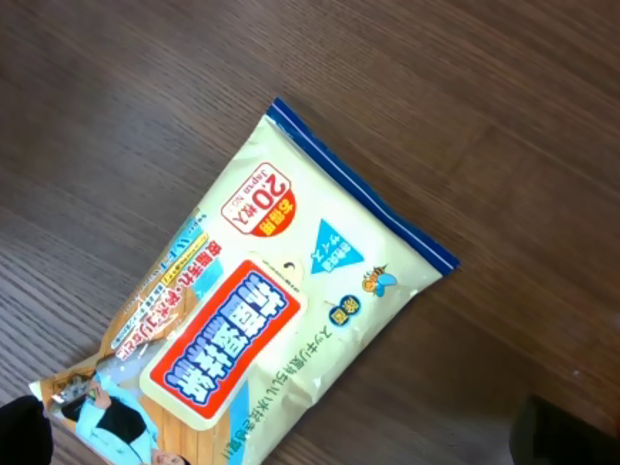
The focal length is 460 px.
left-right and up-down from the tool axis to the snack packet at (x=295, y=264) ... right 0.8 cm; down 4.3 cm
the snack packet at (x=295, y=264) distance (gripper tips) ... 16.2 cm
